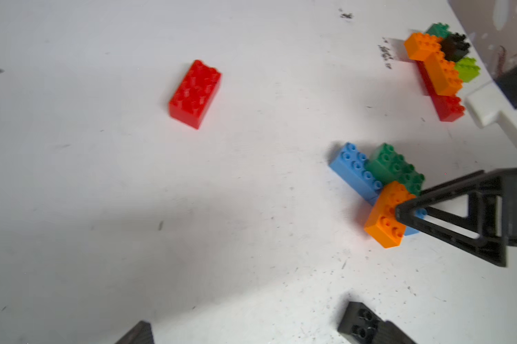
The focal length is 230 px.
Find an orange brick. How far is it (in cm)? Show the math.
Location: (382, 226)
Endpoints: (378, 242), (404, 186)
Size in pixels = √((404 − 378)² + (242 − 186)²) = 62 px
Real size ≈ 6.5 cm
Depth = focal length × real size / size in pixels = 230 × 6.5 / 62 = 24.1 cm
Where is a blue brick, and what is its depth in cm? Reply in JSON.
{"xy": [348, 165], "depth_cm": 26.8}
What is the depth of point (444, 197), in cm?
19.3
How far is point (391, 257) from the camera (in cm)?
27.2
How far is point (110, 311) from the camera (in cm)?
17.7
